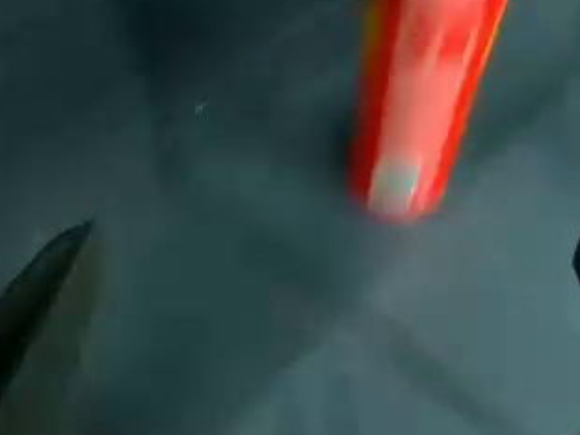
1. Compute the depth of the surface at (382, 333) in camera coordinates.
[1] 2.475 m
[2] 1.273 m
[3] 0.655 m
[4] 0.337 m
[4]
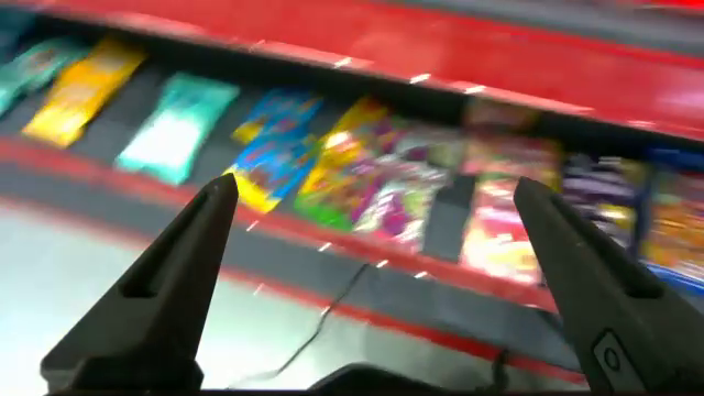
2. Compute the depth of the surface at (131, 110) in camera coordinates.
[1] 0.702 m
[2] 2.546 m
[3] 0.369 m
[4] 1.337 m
[1]
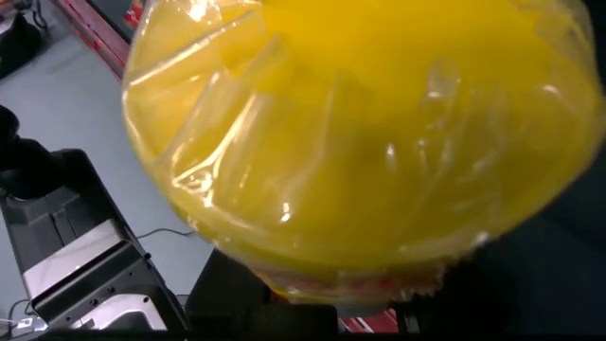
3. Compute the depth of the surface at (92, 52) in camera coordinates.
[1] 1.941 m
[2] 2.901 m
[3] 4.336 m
[1]
